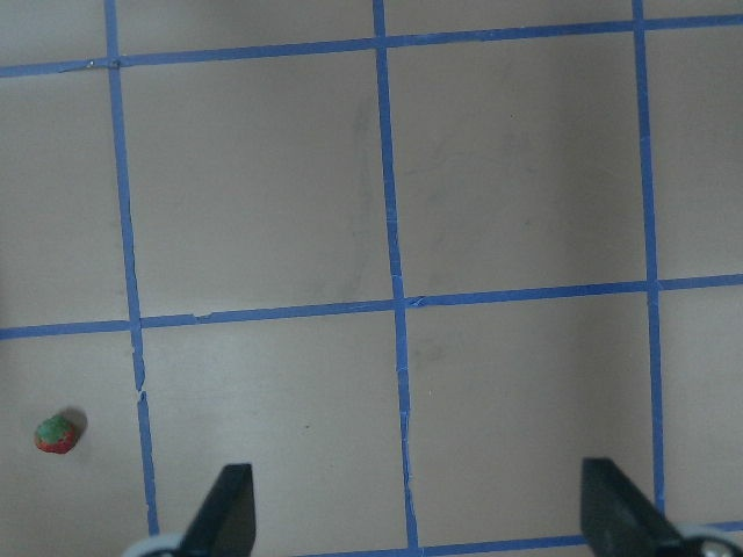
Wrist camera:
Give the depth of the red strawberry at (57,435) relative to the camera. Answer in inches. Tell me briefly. The camera is separated from the red strawberry at (57,435) by 18.8 inches.
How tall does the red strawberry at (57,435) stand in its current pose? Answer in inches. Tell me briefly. As it sits, the red strawberry at (57,435) is 1.0 inches tall.
